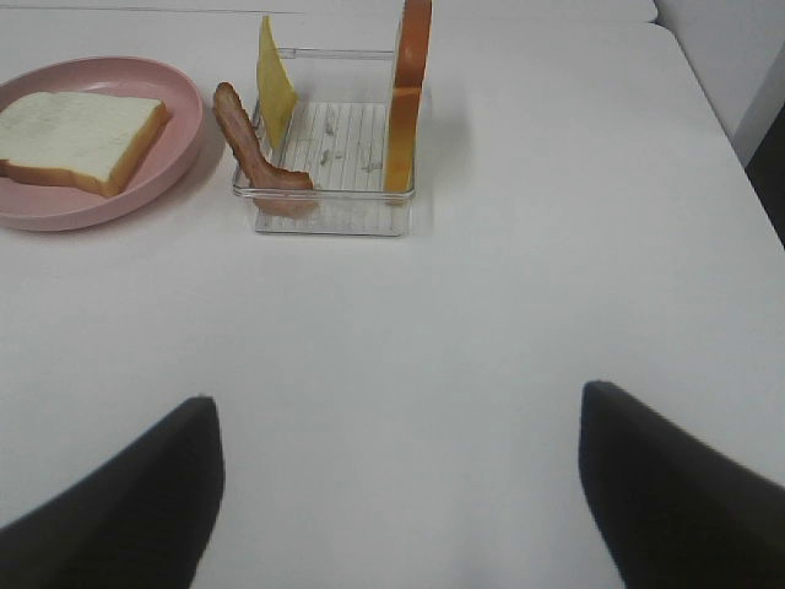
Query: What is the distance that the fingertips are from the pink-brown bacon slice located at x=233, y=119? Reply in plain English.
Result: From the fingertips, the distance to the pink-brown bacon slice located at x=233, y=119 comes to 36.6 centimetres.
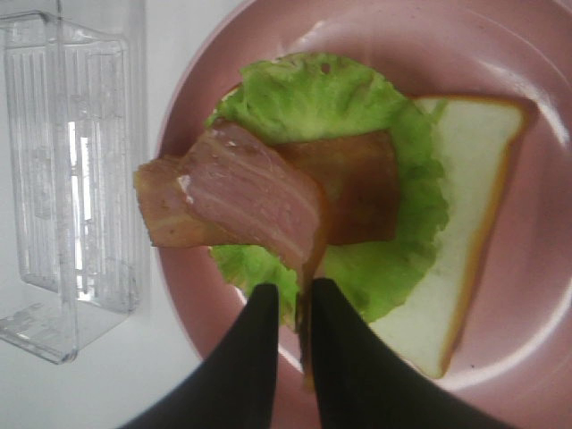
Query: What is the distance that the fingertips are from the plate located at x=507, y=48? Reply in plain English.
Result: From the fingertips, the distance to the plate located at x=507, y=48 comes to 12.1 centimetres.
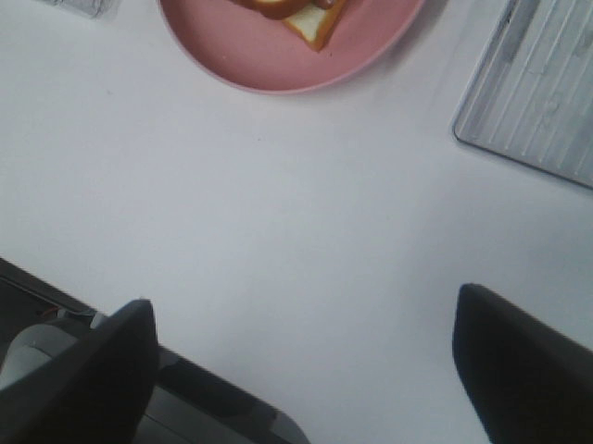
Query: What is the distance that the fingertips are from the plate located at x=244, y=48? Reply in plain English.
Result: From the fingertips, the distance to the plate located at x=244, y=48 comes to 27.4 centimetres.
